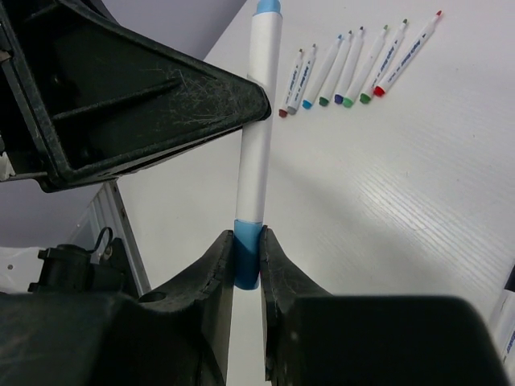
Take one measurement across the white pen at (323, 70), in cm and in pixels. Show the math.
Real size ≈ 11.5 cm
Endpoints: (305, 108), (341, 35)
Size in the image = √((341 − 305)² + (108 − 35)²) = 81 px
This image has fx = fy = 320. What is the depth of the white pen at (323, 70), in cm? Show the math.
Distance = focal length × real size / size in the image = 320 × 11.5 / 81 = 45.4 cm
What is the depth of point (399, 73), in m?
0.356
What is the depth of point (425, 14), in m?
0.362
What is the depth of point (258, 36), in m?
0.127
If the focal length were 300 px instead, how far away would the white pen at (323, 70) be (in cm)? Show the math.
Distance = focal length × real size / size in the image = 300 × 11.5 / 81 = 42.6 cm
